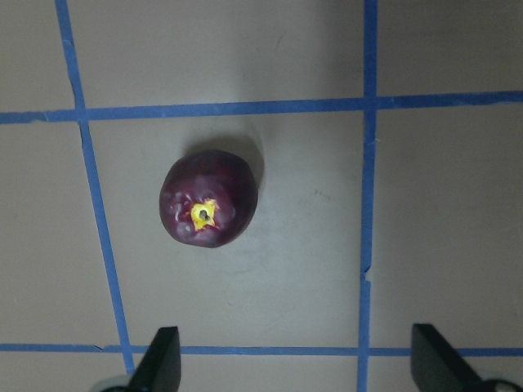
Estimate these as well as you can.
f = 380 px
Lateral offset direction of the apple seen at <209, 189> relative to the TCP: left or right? left
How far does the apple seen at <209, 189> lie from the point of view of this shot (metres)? 0.258
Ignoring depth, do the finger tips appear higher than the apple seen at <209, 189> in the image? no
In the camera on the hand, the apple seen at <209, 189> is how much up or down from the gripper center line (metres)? up by 0.051
